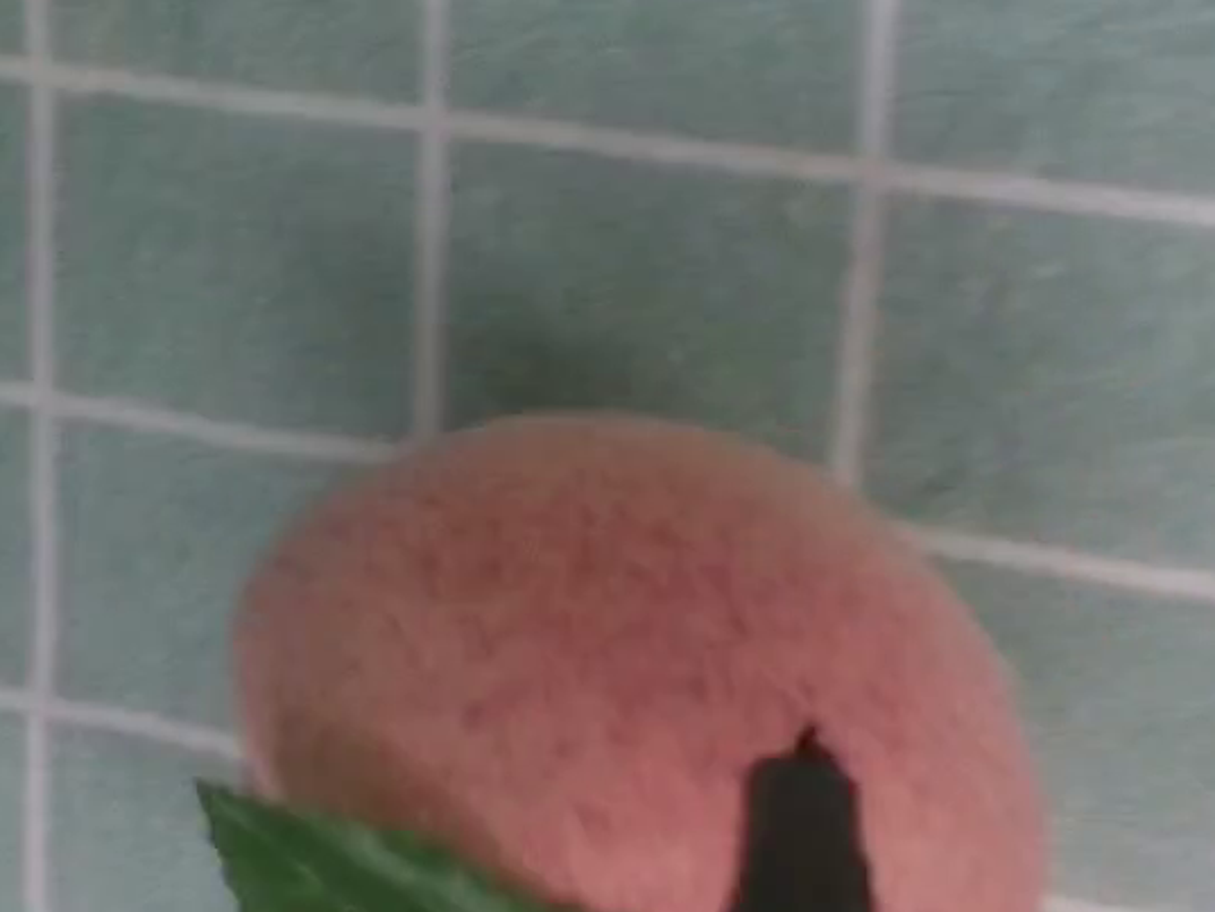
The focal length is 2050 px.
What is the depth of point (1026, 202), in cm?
21.3
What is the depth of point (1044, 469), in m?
0.218
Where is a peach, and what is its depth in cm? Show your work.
Location: (562, 618)
Edges: (317, 509), (1039, 905)
Size in the image = sqrt((1039 - 317)^2 + (905 - 509)^2) = 823 px
Real size ≈ 7.7 cm
Depth = focal length * real size / size in the image = 2050 * 7.7 / 823 = 19.2 cm
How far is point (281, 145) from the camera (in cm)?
23.2
